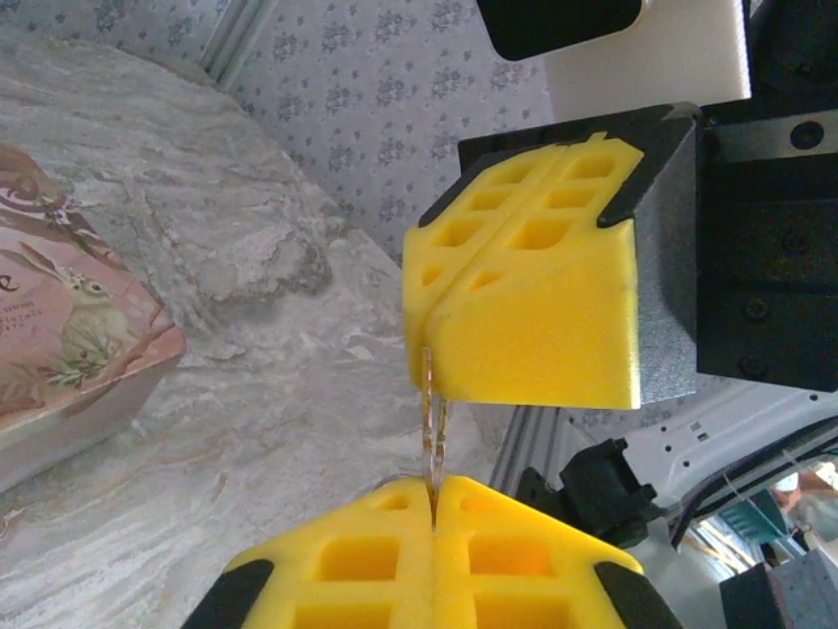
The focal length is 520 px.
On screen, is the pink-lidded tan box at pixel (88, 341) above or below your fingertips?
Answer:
Above
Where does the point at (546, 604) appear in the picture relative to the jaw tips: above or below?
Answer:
Below
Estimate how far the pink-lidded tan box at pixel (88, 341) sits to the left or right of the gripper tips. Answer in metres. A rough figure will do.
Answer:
Left by 0.18 metres
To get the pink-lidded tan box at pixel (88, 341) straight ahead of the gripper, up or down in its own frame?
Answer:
Down
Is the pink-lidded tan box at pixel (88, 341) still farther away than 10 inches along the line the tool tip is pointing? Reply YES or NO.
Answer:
NO
